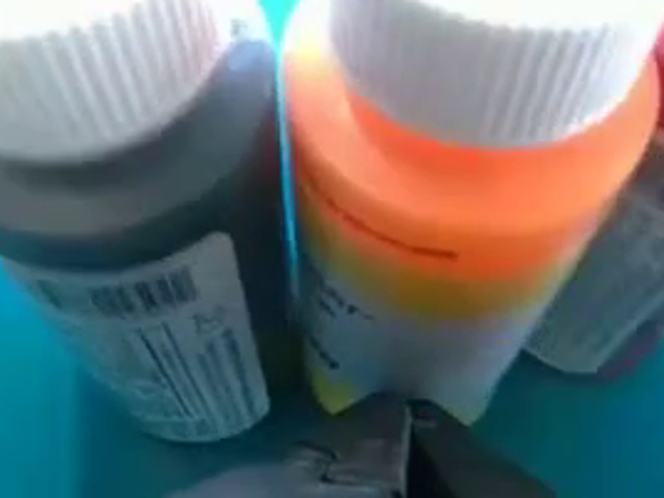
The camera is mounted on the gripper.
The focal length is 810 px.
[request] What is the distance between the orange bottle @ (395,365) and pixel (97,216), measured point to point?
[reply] 4.6 centimetres
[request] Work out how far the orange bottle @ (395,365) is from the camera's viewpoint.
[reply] 10.2 centimetres
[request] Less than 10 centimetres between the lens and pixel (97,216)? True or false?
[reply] true
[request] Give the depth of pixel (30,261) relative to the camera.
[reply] 7.6 centimetres
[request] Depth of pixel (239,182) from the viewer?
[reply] 7.7 centimetres
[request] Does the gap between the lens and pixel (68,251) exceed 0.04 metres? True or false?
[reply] true
